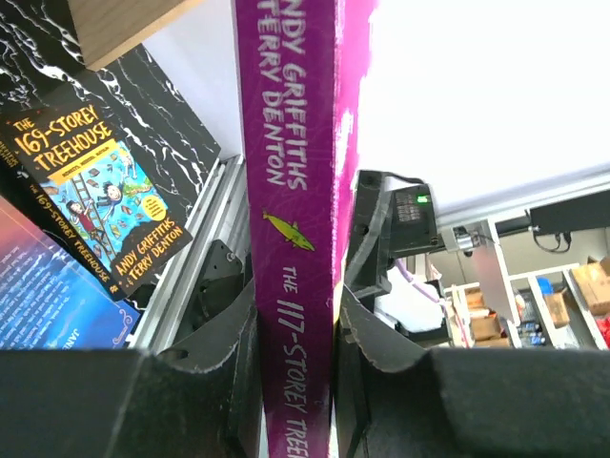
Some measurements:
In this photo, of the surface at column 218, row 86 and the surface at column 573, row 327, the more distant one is the surface at column 573, row 327.
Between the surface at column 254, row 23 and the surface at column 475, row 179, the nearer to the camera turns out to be the surface at column 254, row 23.
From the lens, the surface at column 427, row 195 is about 320 millimetres away.
